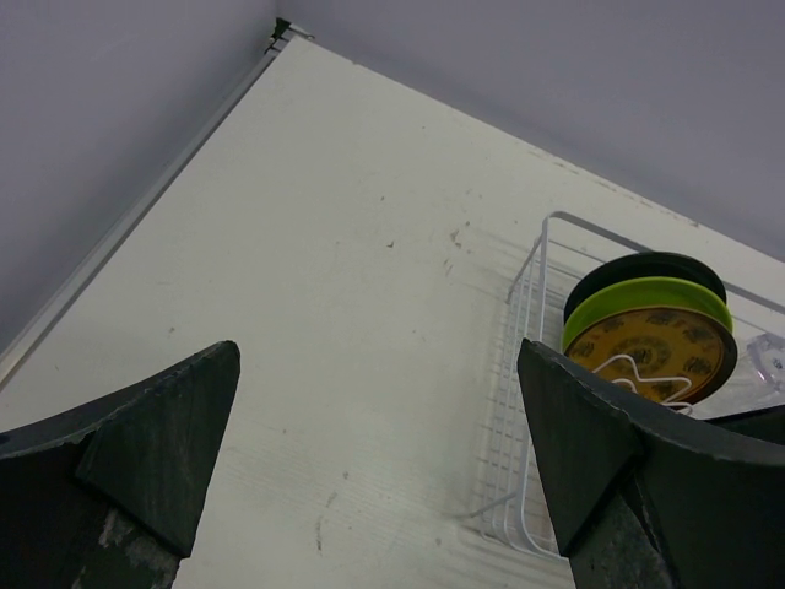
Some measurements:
> Are the robot's fingers to the left of the green plate @ (x=655, y=291)?
yes
> For lining up with the black-backed plate @ (x=644, y=264), which lateral direction is correct for the gripper?
right
